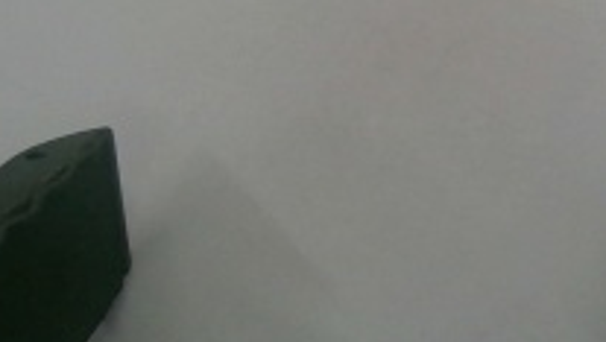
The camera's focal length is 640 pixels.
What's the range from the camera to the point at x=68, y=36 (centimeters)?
11.8
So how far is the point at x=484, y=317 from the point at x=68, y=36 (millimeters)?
86
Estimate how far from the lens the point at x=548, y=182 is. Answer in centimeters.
9.9
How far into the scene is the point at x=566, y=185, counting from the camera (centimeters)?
9.9
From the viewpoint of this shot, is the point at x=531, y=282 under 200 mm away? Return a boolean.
True
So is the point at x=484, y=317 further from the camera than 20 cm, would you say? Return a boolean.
False
